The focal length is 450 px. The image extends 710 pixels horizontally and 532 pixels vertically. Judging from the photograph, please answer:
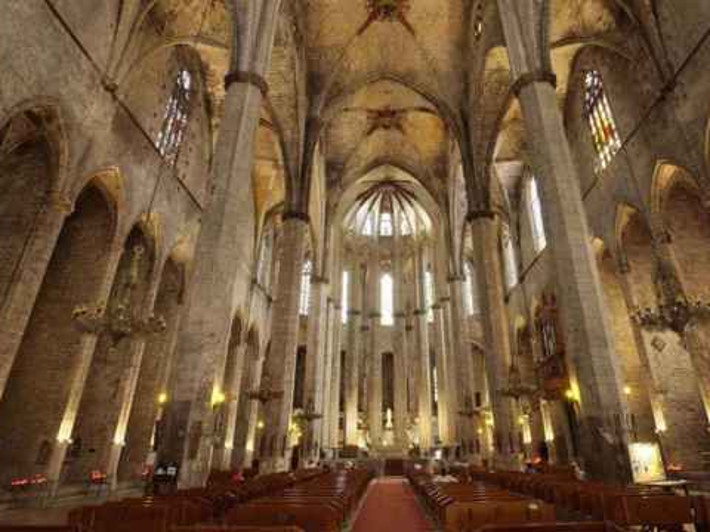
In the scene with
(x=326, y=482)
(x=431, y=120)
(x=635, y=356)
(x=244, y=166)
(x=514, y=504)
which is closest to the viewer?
(x=514, y=504)

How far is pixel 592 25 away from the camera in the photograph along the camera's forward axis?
15.0m

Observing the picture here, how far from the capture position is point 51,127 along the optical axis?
38.9 feet

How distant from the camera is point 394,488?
15.5 m

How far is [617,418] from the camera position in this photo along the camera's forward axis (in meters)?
7.78

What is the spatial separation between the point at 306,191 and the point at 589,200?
12.3 m

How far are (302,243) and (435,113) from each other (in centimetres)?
1056

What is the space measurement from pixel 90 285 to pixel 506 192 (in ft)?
64.7

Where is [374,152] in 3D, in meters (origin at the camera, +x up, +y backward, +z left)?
(7.63, -30.03, -1.41)

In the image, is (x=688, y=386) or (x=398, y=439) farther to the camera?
(x=398, y=439)

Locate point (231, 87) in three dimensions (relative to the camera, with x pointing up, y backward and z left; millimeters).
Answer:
(4602, -11804, 3150)

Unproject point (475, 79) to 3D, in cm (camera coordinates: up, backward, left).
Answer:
(860, -2010, -557)

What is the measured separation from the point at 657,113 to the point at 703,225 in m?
4.23

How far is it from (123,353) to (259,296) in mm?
11071

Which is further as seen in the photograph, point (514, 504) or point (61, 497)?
point (61, 497)

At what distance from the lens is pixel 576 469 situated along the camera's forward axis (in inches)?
452

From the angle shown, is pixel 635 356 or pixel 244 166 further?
pixel 635 356

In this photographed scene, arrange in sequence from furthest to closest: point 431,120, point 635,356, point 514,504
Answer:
1. point 431,120
2. point 635,356
3. point 514,504

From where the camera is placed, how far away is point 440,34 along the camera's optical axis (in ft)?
71.0

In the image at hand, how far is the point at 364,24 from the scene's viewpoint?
2140cm

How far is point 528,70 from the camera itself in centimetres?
1170

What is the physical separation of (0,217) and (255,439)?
18.0 m

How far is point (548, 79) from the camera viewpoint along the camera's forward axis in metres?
11.3
